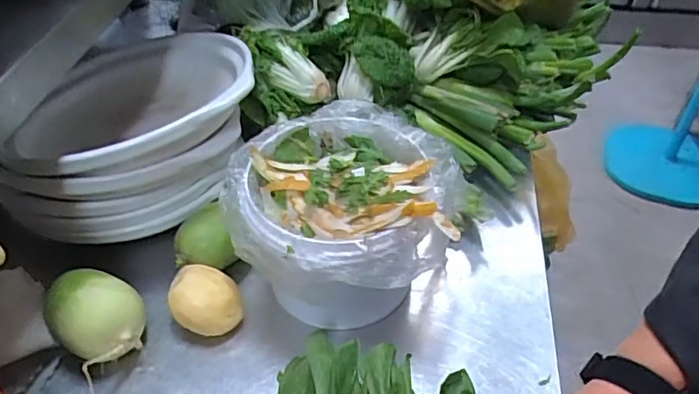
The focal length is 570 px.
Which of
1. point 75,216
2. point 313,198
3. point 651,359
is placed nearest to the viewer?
point 651,359

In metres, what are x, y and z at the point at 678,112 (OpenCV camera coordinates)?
(1.344, -0.346, 2.325)

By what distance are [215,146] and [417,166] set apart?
0.745ft

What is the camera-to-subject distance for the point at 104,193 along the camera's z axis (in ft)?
1.988

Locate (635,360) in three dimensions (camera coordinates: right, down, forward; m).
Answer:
(0.189, 0.108, 0.373)

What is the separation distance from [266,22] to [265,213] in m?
0.325

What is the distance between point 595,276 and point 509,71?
118.7 centimetres

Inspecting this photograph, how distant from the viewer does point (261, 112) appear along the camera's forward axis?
0.716 metres

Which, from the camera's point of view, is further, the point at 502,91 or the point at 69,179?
the point at 502,91

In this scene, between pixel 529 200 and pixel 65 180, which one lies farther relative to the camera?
pixel 529 200

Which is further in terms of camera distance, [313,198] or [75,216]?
[75,216]

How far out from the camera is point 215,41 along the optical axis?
0.746 meters

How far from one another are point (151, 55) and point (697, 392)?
71.1 cm

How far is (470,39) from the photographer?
32.99 inches

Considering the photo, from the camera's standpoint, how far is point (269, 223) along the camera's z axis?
1.783 feet

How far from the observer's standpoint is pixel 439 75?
86.1 cm

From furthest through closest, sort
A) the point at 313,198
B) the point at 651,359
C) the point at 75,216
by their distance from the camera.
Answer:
the point at 75,216 > the point at 313,198 > the point at 651,359

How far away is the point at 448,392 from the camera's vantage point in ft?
1.719

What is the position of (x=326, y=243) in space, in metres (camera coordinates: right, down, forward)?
(-0.021, 0.043, 0.522)

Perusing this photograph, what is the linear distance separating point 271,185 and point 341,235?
0.335ft

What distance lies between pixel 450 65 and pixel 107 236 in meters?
0.535

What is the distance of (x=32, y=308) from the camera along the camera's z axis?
0.587 metres

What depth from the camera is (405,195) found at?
0.547 metres
